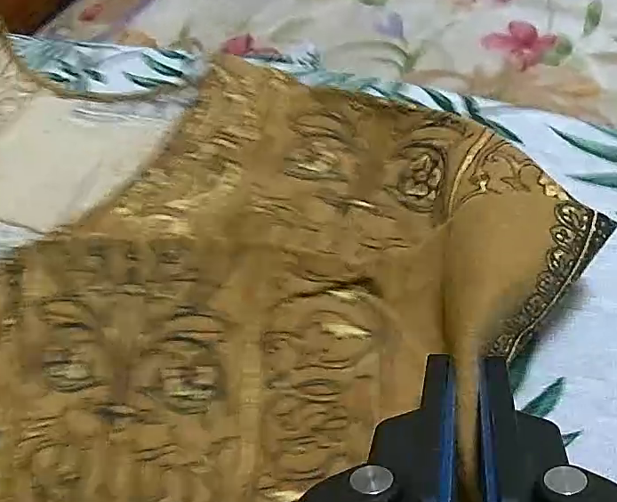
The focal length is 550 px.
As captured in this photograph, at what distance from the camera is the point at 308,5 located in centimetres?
82.2

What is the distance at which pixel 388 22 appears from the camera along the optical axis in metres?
0.763

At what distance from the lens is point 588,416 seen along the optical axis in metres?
0.165

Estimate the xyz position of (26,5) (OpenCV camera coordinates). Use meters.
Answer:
(-0.548, -0.421, 0.861)

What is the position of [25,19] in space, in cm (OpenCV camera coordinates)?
(-54.9, -40.0, 87.1)

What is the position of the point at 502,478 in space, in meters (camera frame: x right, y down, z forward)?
(0.028, 0.036, 0.079)

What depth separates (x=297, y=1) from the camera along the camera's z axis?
831 millimetres

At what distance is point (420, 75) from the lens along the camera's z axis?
686mm

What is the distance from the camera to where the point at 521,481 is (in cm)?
7.7

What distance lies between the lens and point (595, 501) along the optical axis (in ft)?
0.216

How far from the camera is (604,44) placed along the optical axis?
0.660 m

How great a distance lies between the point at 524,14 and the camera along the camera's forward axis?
722mm
